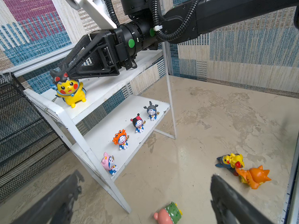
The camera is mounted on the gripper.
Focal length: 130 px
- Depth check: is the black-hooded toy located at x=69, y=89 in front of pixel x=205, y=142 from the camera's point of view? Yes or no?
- Yes.
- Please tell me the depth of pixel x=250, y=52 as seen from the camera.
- I'd say 0.636 m.
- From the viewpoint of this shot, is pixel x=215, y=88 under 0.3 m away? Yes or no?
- No.
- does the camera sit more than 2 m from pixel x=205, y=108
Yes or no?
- No.
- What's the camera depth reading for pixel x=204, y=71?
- Looks like 0.859 m.
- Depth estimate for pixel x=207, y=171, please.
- Looks like 0.444 m.
